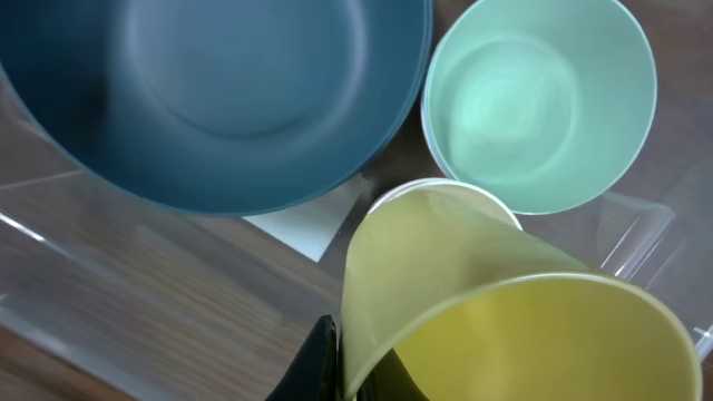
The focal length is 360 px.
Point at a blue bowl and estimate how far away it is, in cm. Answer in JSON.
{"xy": [224, 101], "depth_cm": 22.5}
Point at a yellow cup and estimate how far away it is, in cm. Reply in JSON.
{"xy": [508, 326], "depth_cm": 12.3}
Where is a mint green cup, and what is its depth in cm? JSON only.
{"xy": [538, 106], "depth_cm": 23.1}
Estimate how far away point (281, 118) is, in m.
0.23
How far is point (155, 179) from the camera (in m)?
0.19
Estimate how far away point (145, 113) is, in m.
0.21
